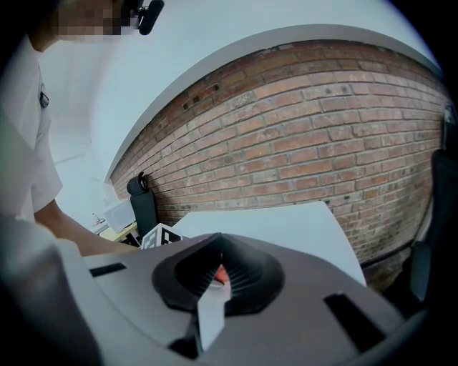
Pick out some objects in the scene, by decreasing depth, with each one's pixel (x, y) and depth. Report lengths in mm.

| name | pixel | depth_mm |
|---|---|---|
| black office chair | [142, 201] | 726 |
| white box | [162, 234] | 169 |

